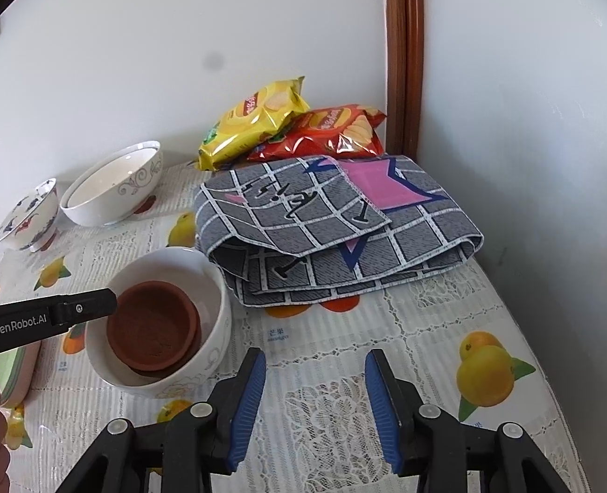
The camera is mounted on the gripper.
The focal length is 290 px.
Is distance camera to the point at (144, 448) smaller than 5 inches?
yes

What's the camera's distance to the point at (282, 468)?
approximately 5.7 inches

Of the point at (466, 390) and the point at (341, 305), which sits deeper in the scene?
the point at (341, 305)

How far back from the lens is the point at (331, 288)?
approximately 9.3 inches

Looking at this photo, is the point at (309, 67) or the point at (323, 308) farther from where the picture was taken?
the point at (309, 67)

